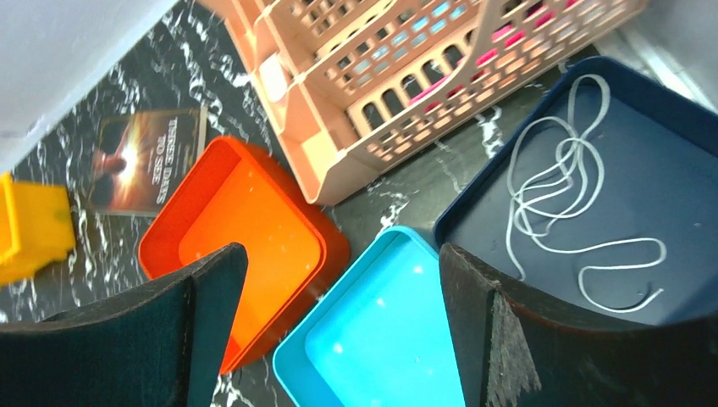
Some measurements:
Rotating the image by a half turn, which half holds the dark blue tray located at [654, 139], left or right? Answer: left
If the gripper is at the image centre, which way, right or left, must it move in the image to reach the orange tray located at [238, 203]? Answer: left
